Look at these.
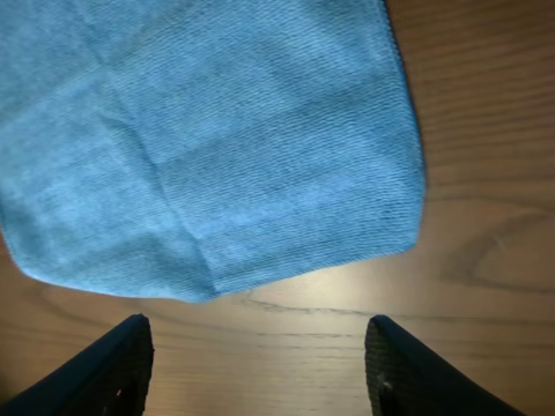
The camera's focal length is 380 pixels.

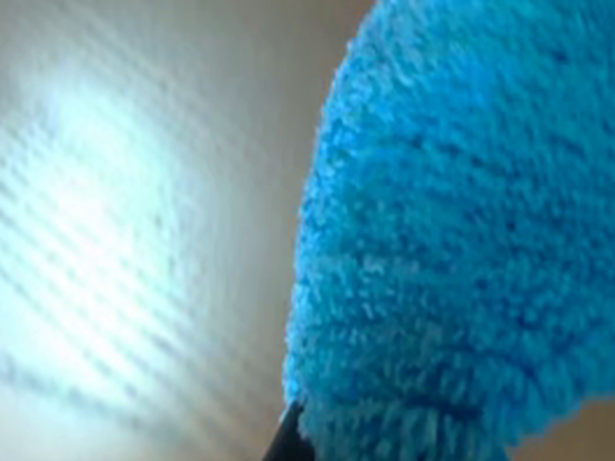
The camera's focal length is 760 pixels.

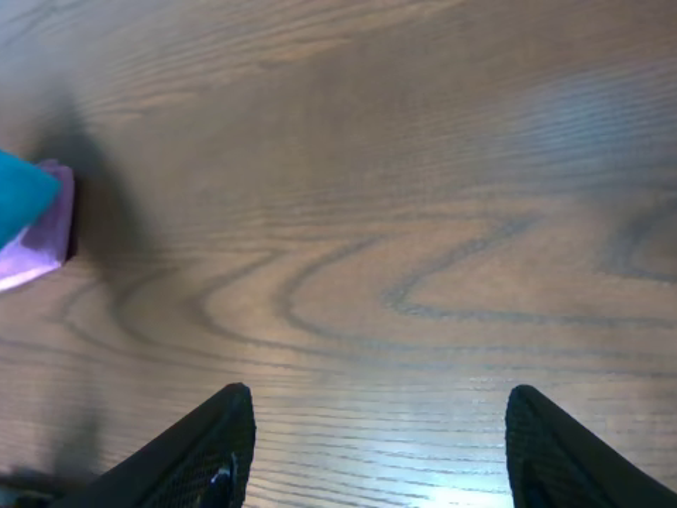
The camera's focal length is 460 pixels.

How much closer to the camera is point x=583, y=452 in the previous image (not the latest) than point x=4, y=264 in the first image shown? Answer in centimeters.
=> 5.5 centimetres
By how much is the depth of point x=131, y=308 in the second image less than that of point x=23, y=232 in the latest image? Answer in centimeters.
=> 24.0 centimetres
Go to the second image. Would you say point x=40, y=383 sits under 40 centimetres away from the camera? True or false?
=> true
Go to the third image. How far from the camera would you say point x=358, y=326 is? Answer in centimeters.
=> ~32.2 centimetres
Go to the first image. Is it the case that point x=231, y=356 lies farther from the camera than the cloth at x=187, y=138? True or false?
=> true
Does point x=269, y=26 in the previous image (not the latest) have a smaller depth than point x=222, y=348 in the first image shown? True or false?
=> true
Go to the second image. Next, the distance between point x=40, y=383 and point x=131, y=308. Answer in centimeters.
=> ~4.6 centimetres
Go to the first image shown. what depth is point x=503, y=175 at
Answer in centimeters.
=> ~19.7 centimetres
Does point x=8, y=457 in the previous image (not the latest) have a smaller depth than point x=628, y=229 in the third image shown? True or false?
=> false
